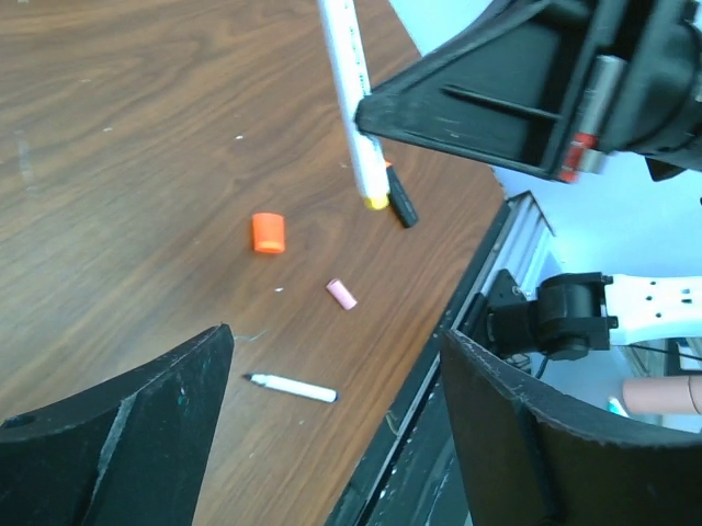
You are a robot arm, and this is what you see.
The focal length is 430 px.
Which would a lidar pulse from the camera bounce back from sooner: the yellow cap at (376, 203) or the orange cap at (269, 225)? Return JSON. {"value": "the yellow cap"}
Plotting raw top-origin pixel (x, y) centers on a standard y-up chart, which point sits nearer the chart's bottom, the pink cap at (344, 298) or the yellow cap at (376, 203)? Return JSON. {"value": "the yellow cap"}
With only leftward moves allowed in the camera's view, which of the yellow cap at (376, 203) or the orange cap at (269, 225) should be moved to close the gap between them? Return JSON. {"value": "the yellow cap"}
